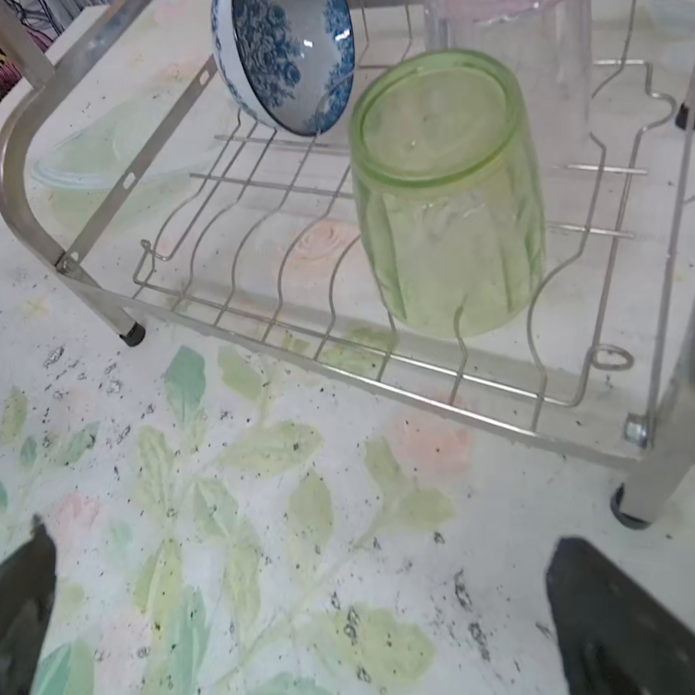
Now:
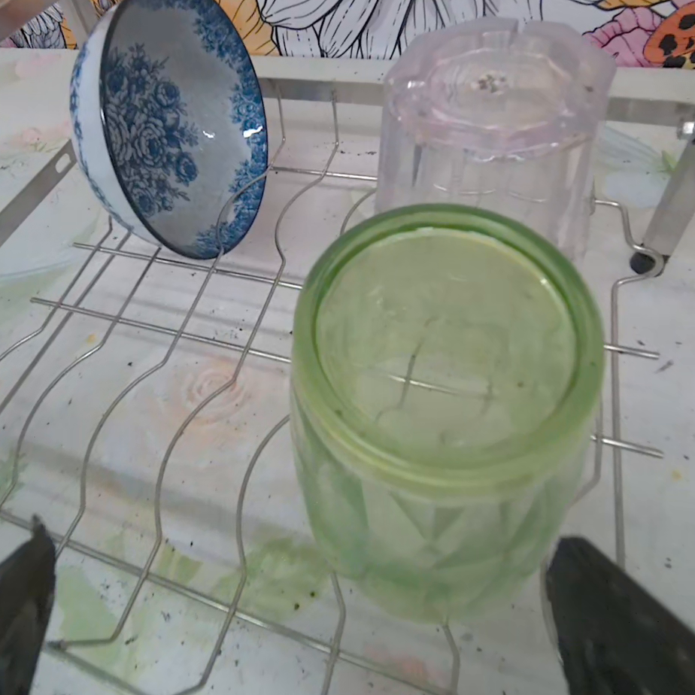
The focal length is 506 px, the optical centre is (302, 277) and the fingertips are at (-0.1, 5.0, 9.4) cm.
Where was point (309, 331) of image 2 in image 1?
[359, 142]
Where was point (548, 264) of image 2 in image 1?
[496, 72]
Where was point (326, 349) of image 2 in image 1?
[372, 152]
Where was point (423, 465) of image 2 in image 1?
[422, 177]
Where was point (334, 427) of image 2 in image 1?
[372, 175]
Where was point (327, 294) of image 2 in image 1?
[367, 119]
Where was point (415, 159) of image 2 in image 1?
[443, 33]
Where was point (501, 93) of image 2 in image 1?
out of view
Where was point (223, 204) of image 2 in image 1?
[319, 99]
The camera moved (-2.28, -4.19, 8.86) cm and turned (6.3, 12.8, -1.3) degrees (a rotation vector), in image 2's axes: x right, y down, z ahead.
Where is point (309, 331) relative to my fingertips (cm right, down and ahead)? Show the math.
Same point in image 1: (359, 142)
Lens distortion: small, but non-square pixels can throw off triangulation
Estimated depth ≈ 10.8 cm
Right of the camera = (x - centre x) * depth / focal length = (309 - 302) * 10.8 / 506 = 0.1 cm
Down from the camera = (y - centre y) * depth / focal length = (331 - 277) * 10.8 / 506 = 1.2 cm
Offset = (right, down, depth) - fingertips = (0.1, 1.2, 10.8) - (-0.1, 5.0, 9.4) = (0.2, -3.8, 1.4) cm
Between the fingers? no
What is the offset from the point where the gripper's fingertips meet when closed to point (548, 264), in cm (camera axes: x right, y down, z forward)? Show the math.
Same point in image 1: (496, 72)
Lens distortion: small
Without the rotation = (496, 72) rotated by (-6.3, -12.8, 1.3) degrees = (374, 147)
Parallax in x = 374 - 548 = -174 px
Pixels from centre = 374 - 302 = 72 px
Depth = (focal length * move right - pixels from centre * move ahead) / parallax = (506 * (-2.28) - 72 * 8.86) / (-174) = (-1153.68 - 637.92) / (-174) = -1791.6 / (-174) = 10.3 cm
Right of the camera = (x - centre x) * depth / focal length = (548 - 302) * 10.3 / 506 = 5.0 cm
Down from the camera = (y - centre y) * depth / focal length = (264 - 277) * 10.3 / 506 = -0.3 cm
Offset = (right, down, depth) - fingertips = (5.0, -0.3, 10.3) - (-0.1, 5.0, 9.4) = (5.1, -5.3, 0.9) cm
Between the fingers? no
